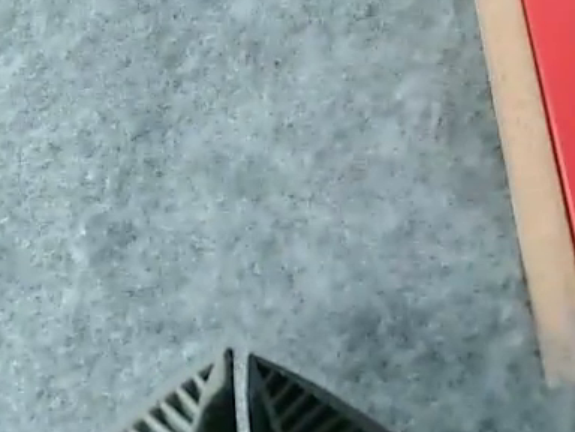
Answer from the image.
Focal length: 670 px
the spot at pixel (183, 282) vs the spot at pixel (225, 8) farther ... The spot at pixel (225, 8)
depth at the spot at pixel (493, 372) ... 5.8in
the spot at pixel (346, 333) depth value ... 6.3in
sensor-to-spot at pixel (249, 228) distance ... 7.1in
